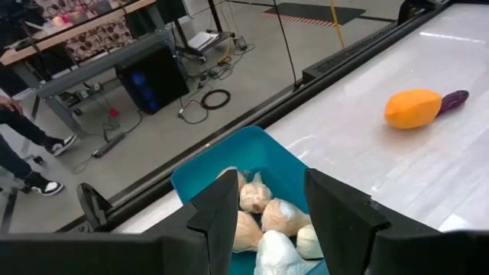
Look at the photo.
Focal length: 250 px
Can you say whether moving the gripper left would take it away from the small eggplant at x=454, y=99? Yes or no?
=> Yes
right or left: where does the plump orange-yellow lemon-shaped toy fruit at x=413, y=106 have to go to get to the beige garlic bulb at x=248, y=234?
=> Left
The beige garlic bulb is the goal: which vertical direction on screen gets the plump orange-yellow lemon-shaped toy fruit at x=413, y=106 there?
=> Down
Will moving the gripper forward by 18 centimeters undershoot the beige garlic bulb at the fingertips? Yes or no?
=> No
